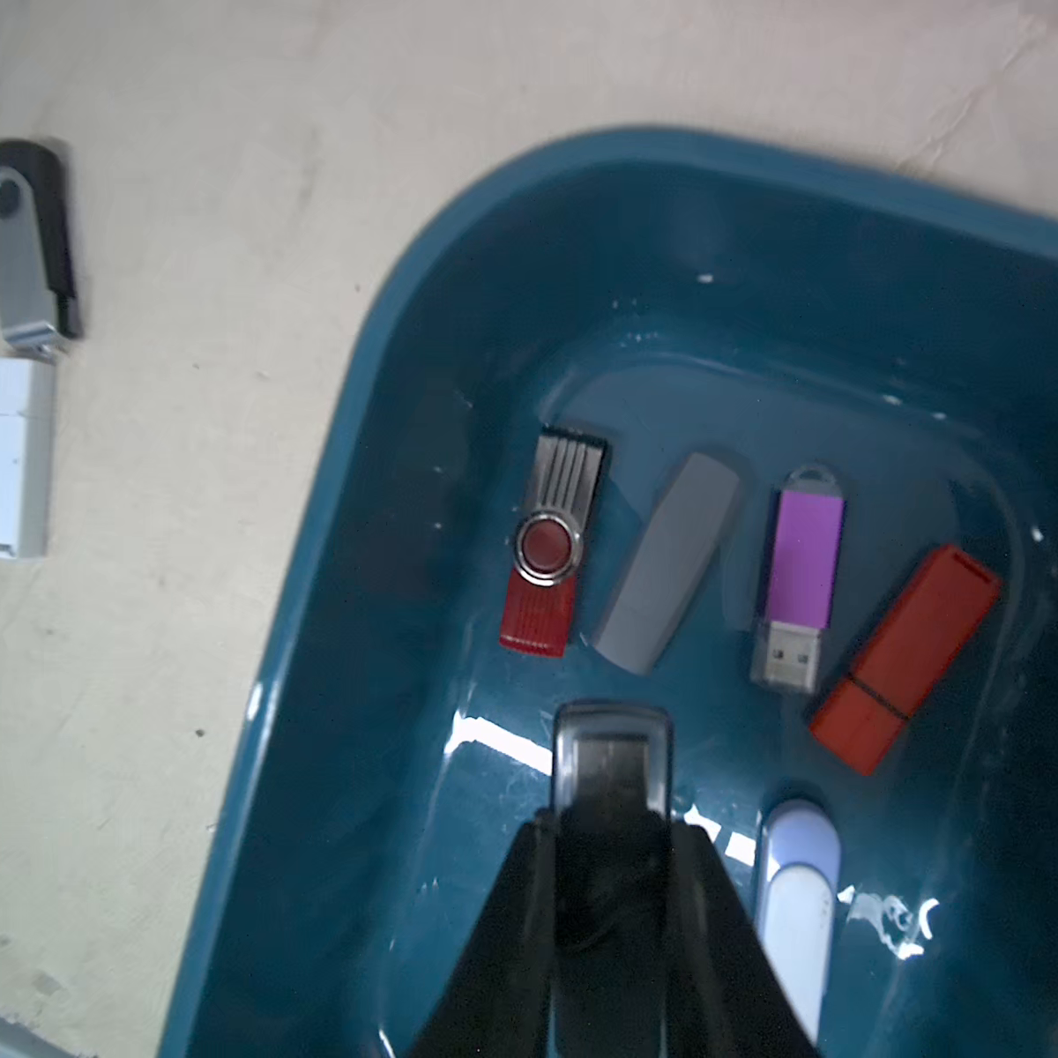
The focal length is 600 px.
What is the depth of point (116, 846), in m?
0.18
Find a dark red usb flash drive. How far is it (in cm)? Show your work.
Location: (949, 597)
Opposite edges: (835, 753), (974, 560)
Apparent size = √((974 - 835)² + (753 - 560)²) = 238 px
Actual size ≈ 5.6 cm
Depth = focal length × actual size / apparent size = 600 × 5.6 / 238 = 14.1 cm
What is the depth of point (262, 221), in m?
0.18
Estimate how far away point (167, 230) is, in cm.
18.0
